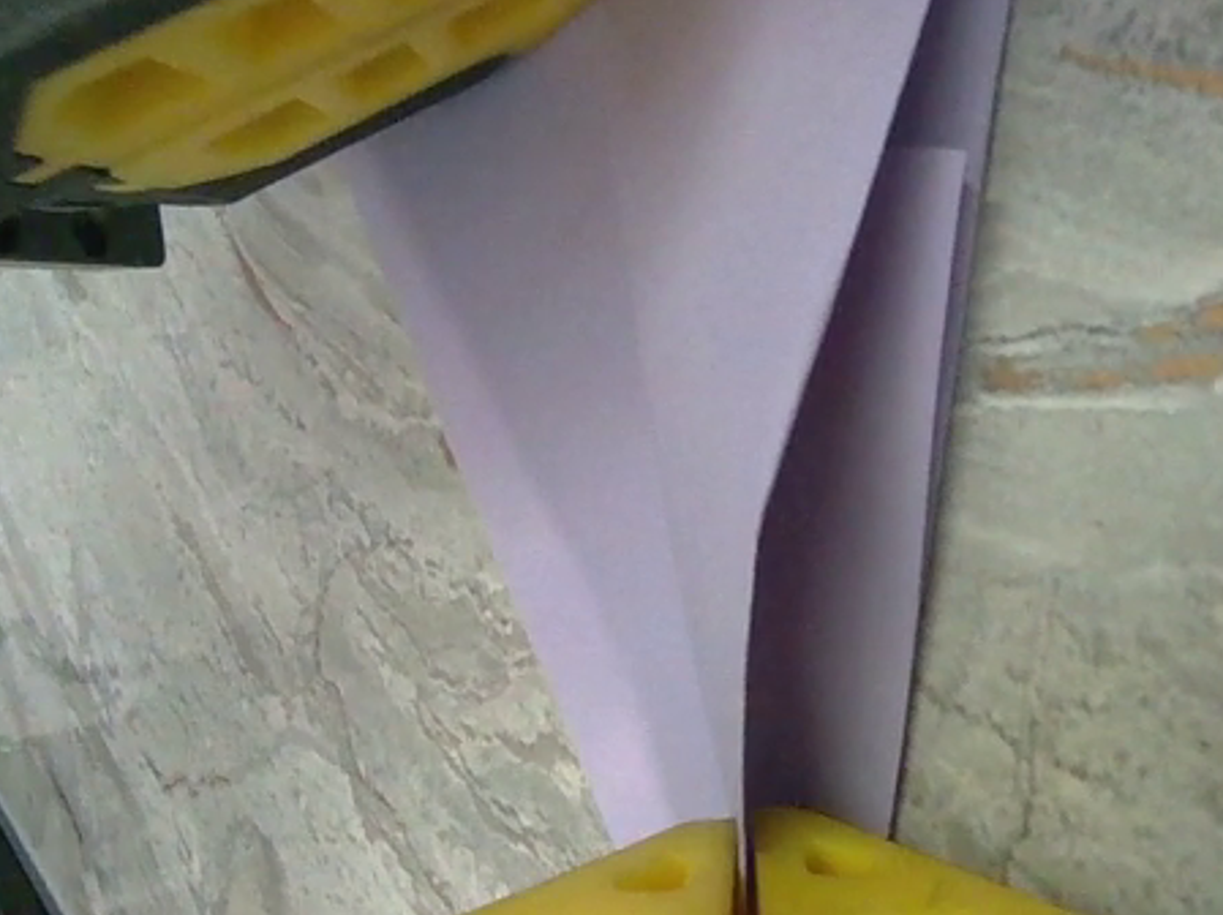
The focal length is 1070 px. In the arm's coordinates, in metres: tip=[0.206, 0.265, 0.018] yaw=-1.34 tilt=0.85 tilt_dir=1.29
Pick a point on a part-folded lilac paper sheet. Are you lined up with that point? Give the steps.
Part-folded lilac paper sheet: at (614, 232)
Where the gripper would land if it went straight down: (783, 850)
Error right in the picture ≈ -0.017 m
Error up in the picture ≈ 0.057 m
Picture right, in the arm's axes = (cos(yaw), sin(yaw)) = (cos(-1.34), sin(-1.34)) = (0.229, -0.973)
Picture up, in the arm's axes = (-sin(yaw), cos(yaw)) = (0.973, 0.229)
Move = error right × picture right + error up × picture up = -0.017 × (0.229, -0.973) + 0.057 × (0.973, 0.229) = (0.052, 0.030) m
Target = tip + move = (0.206, 0.265) + (0.052, 0.030) = (0.258, 0.295) m
Length of the move = √(0.052² + 0.030²) = 0.060 m
Lined up (within 0.02 m)? 0.060 ≥ 0.02, so no
